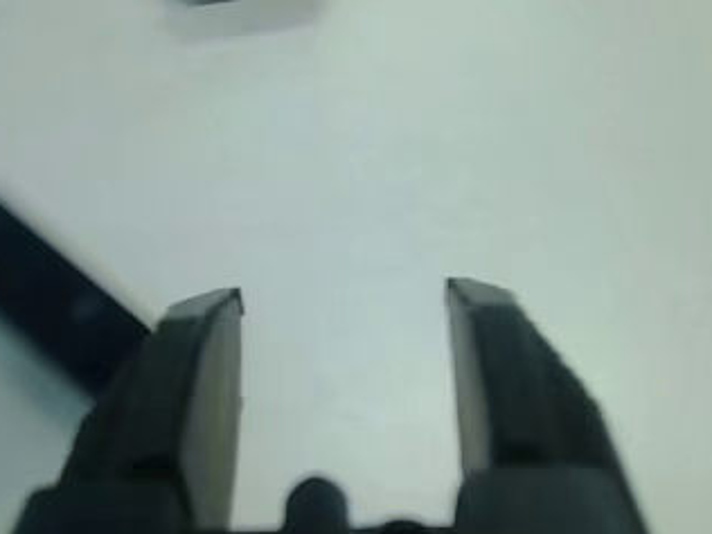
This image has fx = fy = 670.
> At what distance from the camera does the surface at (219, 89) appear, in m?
0.227 m from the camera.
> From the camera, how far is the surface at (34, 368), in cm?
Roughly 20.2 cm.
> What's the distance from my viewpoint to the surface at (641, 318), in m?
0.256 m.
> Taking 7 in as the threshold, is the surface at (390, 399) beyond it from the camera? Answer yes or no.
Yes.
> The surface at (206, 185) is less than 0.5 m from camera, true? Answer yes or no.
Yes.
